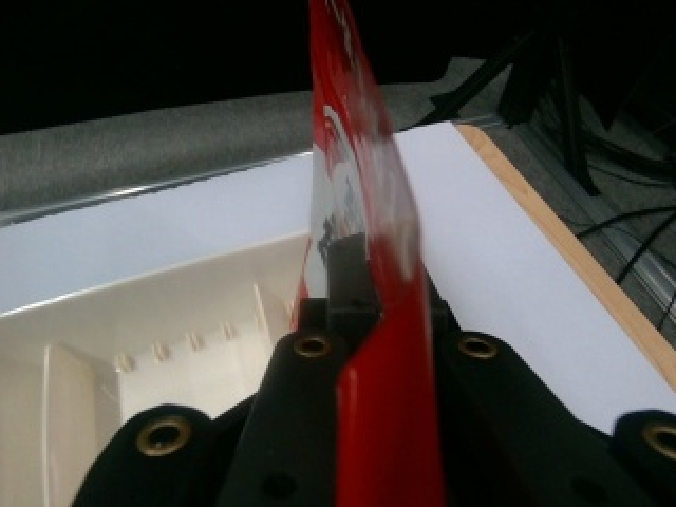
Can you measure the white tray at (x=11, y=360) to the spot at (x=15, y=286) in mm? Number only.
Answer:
122
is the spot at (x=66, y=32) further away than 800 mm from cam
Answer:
yes
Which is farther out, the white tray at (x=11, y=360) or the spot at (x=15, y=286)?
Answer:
spot at (x=15, y=286)
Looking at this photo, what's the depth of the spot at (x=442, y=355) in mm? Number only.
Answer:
72
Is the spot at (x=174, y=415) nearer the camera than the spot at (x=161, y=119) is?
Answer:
yes
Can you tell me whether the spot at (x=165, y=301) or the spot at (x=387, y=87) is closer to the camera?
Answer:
spot at (x=165, y=301)
